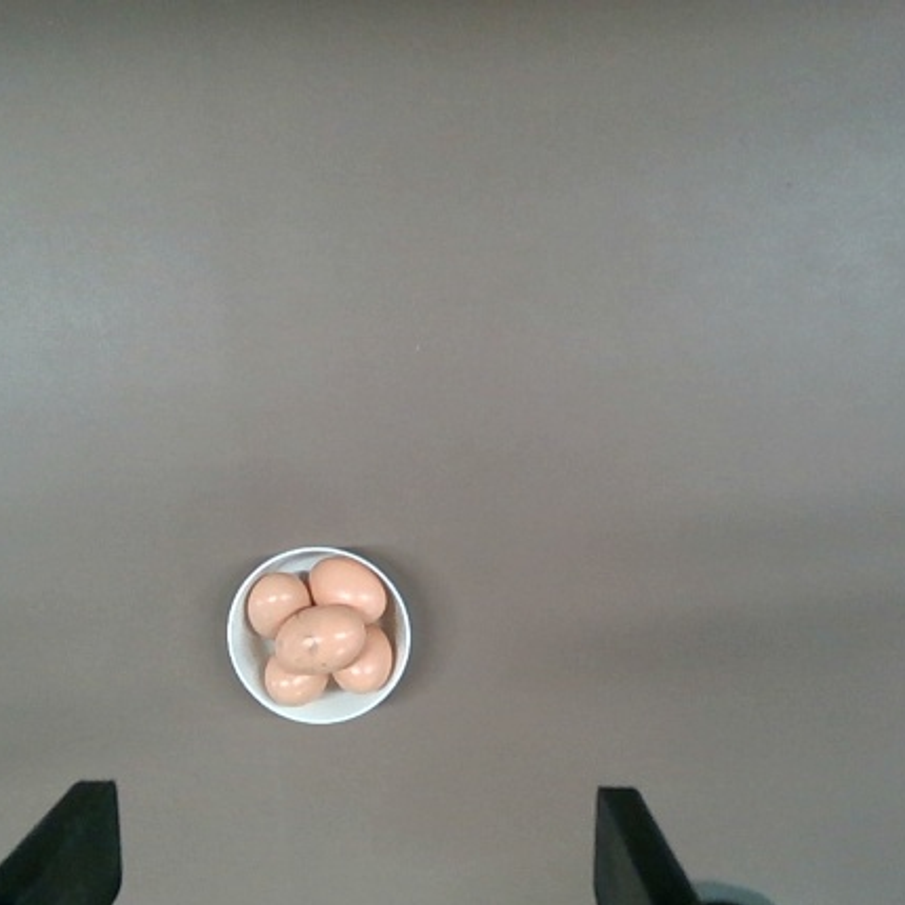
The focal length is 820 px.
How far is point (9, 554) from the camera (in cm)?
56.2
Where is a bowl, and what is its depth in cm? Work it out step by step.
Pixel: (251, 651)
Opposite edges: (228, 635), (409, 635)
Span in pixels = 409 - 228 = 181 px
Real span ≈ 11.8 cm
Depth = focal length · real span / span in pixels = 820 · 11.8 / 181 = 53.5 cm
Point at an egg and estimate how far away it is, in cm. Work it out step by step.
Pixel: (339, 579)
Opposite edges: (310, 572), (385, 600)
Span in pixels = √((385 - 310)² + (600 - 572)²) = 80 px
Real span ≈ 5.1 cm
Depth = focal length · real span / span in pixels = 820 · 5.1 / 80 = 52.3 cm
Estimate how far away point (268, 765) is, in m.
0.584
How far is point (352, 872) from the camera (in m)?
0.595
